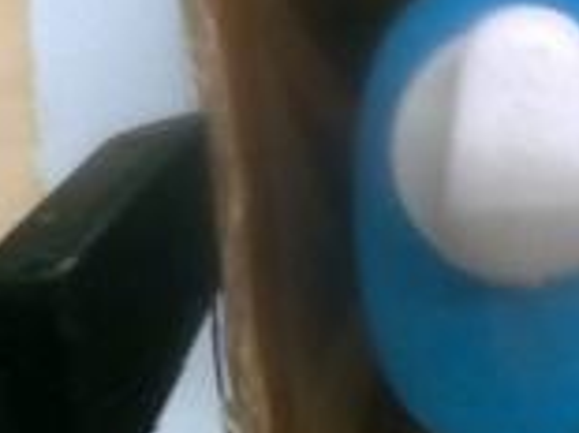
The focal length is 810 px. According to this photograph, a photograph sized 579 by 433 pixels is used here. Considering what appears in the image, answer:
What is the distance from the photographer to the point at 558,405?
0.105m

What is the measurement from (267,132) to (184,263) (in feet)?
0.203

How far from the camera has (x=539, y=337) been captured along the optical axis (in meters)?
0.104

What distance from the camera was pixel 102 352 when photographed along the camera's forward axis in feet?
0.269

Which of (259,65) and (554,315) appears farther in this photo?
(259,65)

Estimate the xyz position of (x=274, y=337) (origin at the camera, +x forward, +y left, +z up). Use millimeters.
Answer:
(141, 2, -20)

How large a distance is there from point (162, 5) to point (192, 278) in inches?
9.42

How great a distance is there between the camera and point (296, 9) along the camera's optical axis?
0.619 ft

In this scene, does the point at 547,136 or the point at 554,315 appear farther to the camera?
the point at 554,315

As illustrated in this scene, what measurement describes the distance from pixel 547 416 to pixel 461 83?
0.048 metres

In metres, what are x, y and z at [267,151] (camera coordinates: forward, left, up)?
(0.155, 0.004, 0.013)

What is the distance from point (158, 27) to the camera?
323 mm

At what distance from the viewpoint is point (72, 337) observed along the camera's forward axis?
0.077 m

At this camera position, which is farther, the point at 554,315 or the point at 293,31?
the point at 293,31

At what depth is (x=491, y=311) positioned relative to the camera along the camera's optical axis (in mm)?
102

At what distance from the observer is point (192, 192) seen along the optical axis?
10.5cm

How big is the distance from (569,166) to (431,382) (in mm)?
35

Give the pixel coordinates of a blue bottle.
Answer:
(517, 203)
